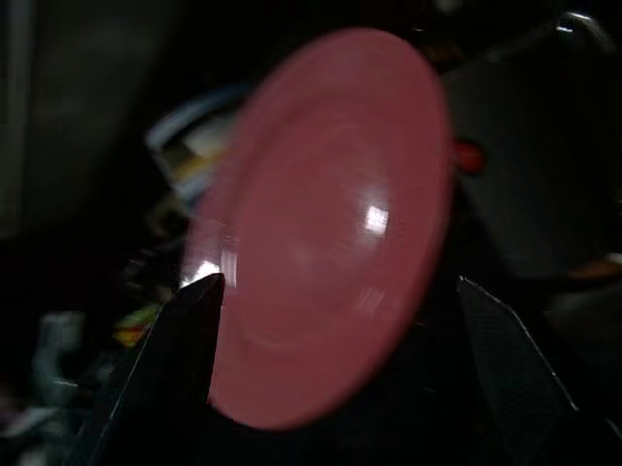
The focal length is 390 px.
The spot at pixel (x=375, y=96) is at a depth of 198 mm.
Of the spot at pixel (x=552, y=411) and the spot at pixel (x=210, y=367), the one with the larger depth is the spot at pixel (x=210, y=367).
Of the spot at pixel (x=307, y=375) and the spot at pixel (x=291, y=163), the one farther from the camera is the spot at pixel (x=291, y=163).
Seen from the camera, the spot at pixel (x=376, y=176) lies at a depth of 194 mm.
From the lens, the spot at pixel (x=381, y=147) is about 193 mm away.
The segment joining the spot at pixel (x=376, y=176) and the spot at pixel (x=375, y=96) has a length of 41 mm.
